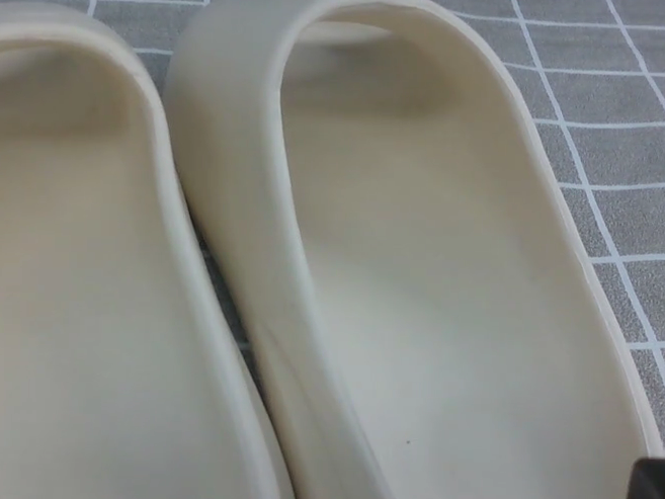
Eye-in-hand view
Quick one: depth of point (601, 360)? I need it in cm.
Approx. 23.0 cm

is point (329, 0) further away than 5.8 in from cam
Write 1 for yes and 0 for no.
1

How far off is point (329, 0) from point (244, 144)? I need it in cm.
Approx. 4.3 cm

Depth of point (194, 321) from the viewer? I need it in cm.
Approx. 21.7 cm

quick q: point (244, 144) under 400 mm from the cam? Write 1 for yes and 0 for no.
1

